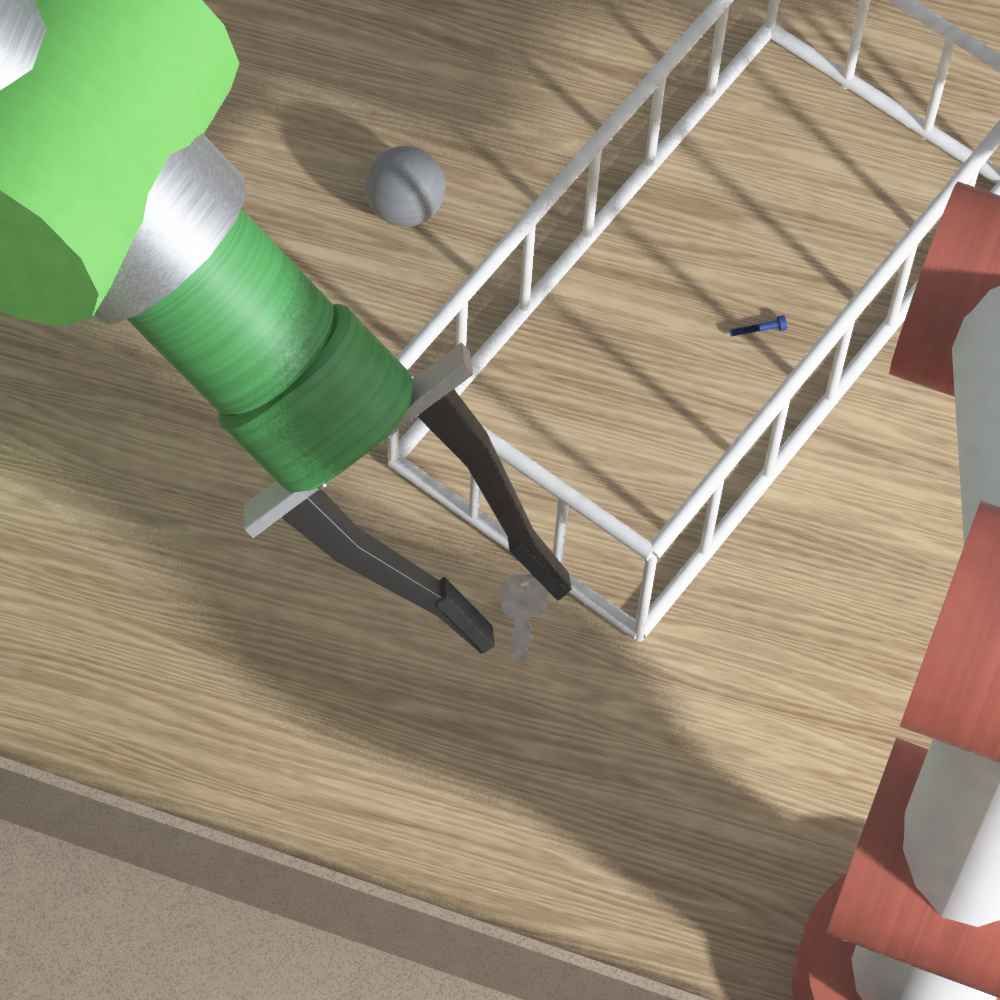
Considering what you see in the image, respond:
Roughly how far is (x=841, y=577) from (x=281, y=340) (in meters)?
0.393

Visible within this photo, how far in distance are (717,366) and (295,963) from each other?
365mm

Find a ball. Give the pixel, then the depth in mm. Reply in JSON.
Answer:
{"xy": [405, 186], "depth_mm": 1692}

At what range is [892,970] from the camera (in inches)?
57.55

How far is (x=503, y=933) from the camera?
1489 millimetres

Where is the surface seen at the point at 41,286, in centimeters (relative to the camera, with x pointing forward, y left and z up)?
(132.2, 17.5, 8.1)

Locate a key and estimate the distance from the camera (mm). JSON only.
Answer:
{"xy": [522, 608], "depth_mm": 1461}

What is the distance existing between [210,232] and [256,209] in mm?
398

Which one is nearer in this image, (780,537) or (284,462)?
(284,462)

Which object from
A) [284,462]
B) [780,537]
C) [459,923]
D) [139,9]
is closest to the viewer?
[139,9]

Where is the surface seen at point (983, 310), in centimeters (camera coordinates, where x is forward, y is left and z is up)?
(140.4, -19.5, 7.7)

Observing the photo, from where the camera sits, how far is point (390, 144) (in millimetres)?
1745

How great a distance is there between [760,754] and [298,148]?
39.2 cm

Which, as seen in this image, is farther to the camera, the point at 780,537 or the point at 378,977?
the point at 780,537

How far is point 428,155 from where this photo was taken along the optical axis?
67.12 inches

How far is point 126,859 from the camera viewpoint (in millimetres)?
1570

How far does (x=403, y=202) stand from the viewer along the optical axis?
169.4cm

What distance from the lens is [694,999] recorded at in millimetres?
1479

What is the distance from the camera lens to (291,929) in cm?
156.3
